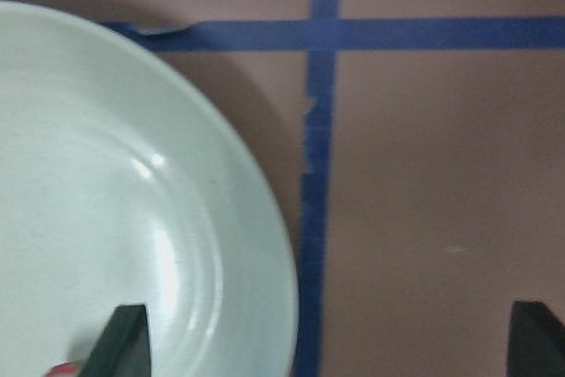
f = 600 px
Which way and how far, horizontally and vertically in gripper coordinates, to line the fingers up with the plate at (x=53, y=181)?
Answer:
The alignment correction needed for the plate at (x=53, y=181) in the gripper's own frame is 95 mm left and 26 mm up.
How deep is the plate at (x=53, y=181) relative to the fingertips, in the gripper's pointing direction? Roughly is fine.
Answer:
Along where the gripper points, the separation between its tips and the plate at (x=53, y=181) is 58 mm.
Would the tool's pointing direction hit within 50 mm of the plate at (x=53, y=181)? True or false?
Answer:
false
